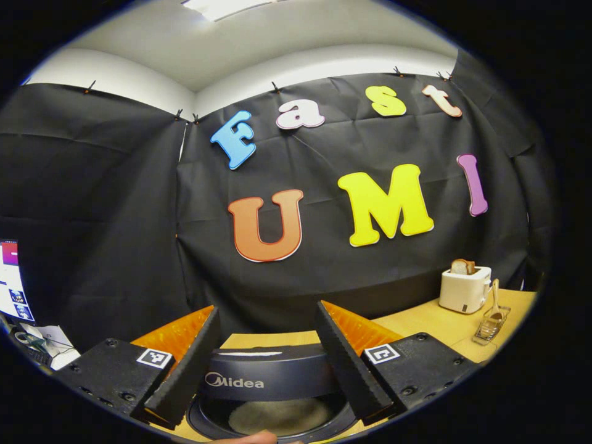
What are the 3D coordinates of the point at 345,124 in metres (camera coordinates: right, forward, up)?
(0.229, 0.739, 0.479)

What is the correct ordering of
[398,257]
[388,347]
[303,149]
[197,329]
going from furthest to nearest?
1. [303,149]
2. [398,257]
3. [197,329]
4. [388,347]

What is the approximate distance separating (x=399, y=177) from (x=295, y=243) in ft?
1.61

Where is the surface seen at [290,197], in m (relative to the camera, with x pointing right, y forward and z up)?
(-0.022, 0.767, 0.109)

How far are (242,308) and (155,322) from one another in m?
0.40

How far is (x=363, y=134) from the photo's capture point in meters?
0.71

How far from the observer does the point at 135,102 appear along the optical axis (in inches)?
22.68

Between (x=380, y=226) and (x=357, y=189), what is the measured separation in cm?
17.3

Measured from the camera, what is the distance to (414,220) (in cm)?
62.9

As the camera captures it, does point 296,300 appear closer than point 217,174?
Yes

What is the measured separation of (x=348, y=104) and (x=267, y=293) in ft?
3.26

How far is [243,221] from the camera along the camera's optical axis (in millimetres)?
775

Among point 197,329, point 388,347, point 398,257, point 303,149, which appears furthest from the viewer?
point 303,149

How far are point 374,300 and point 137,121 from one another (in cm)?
141.2

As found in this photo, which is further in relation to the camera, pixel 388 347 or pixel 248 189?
pixel 248 189

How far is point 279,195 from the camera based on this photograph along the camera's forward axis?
30.61 inches

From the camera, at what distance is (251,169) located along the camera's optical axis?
2.742 ft

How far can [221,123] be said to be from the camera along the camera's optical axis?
904 mm

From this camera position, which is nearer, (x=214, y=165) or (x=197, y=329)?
(x=197, y=329)

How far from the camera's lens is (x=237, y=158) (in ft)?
2.80

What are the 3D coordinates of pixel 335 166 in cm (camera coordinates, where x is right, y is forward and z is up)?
(15.8, 73.1, 24.3)

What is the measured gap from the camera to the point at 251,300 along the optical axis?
2.298 feet

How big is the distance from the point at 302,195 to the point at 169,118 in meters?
0.95
